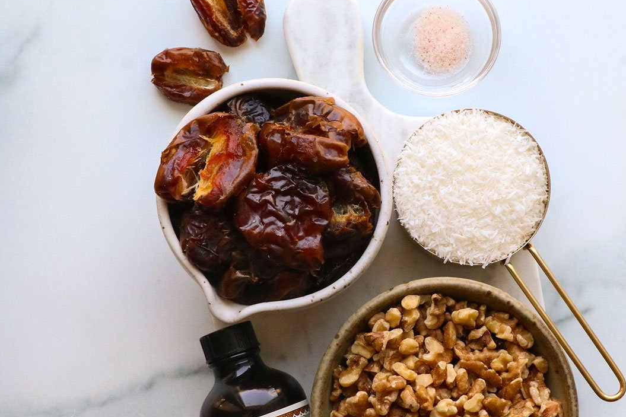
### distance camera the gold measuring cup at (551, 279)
about 0.487 m

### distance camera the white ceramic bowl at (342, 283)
about 0.457 m

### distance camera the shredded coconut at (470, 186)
about 0.480 m

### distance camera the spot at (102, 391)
about 0.526 m

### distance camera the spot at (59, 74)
about 0.530 m

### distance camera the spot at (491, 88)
about 0.527 m

